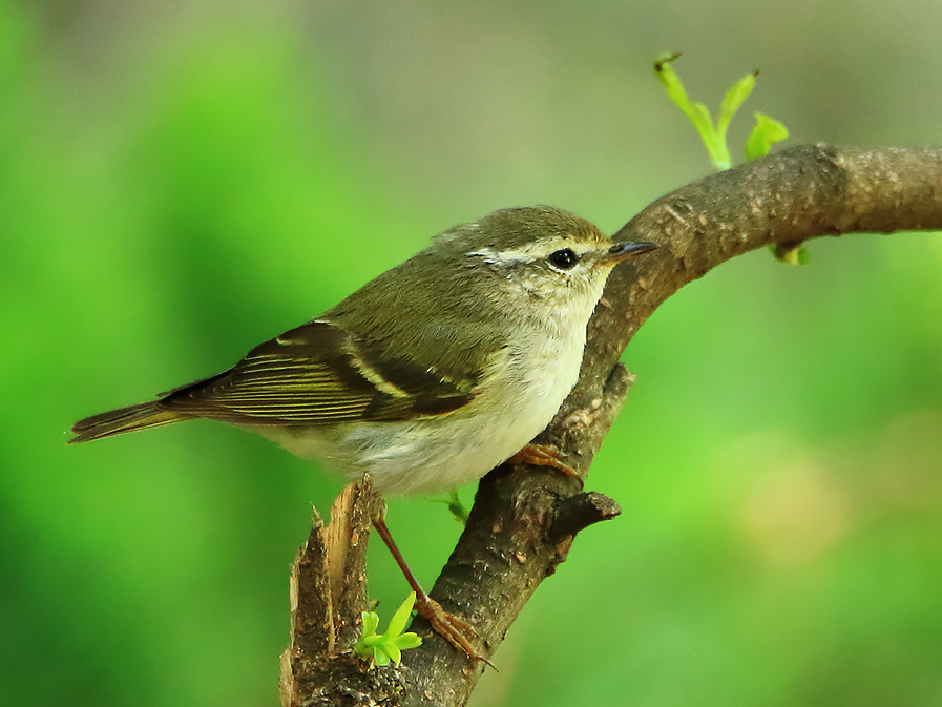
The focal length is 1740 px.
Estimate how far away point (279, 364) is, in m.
0.28
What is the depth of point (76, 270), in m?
0.31
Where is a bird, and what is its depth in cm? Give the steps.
Location: (422, 367)
Edges: (75, 442), (654, 246)
Size in the image = sqrt((654 - 75)^2 + (442 - 246)^2) = 611 px
True size ≈ 9.8 cm
Distance from the camera = focal length * true size / size in the image = 1740 * 9.8 / 611 = 27.9 cm
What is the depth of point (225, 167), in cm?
31.7
